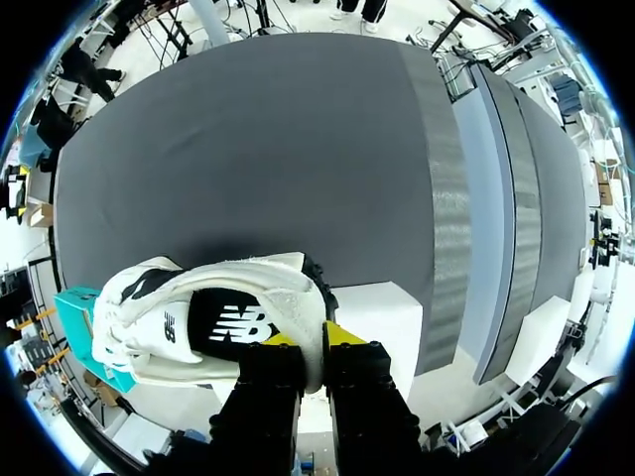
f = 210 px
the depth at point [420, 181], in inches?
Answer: 16.1 inches
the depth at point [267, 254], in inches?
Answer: 16.3 inches
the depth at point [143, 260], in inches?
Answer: 16.0 inches
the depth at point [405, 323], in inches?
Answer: 11.8 inches
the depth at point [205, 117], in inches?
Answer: 14.7 inches
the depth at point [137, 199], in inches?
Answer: 15.2 inches
